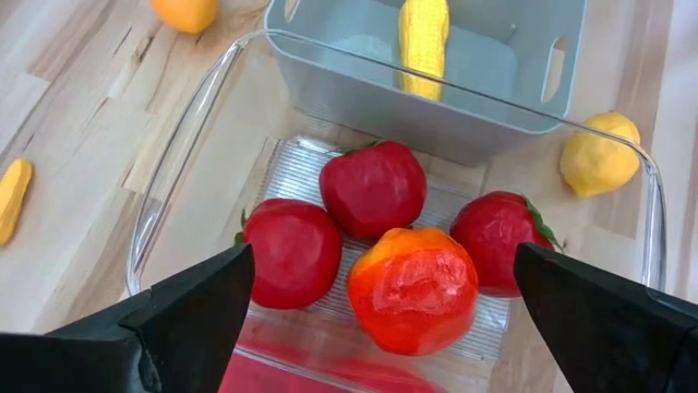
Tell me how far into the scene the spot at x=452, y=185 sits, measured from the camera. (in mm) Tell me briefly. Looks like 281 mm.
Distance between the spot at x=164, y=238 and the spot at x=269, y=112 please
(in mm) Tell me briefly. Around 124 mm.
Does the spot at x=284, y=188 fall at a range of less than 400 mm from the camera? yep
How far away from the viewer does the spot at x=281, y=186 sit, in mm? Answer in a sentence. The depth is 271 mm.
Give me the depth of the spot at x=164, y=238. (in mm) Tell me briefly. 255 mm.
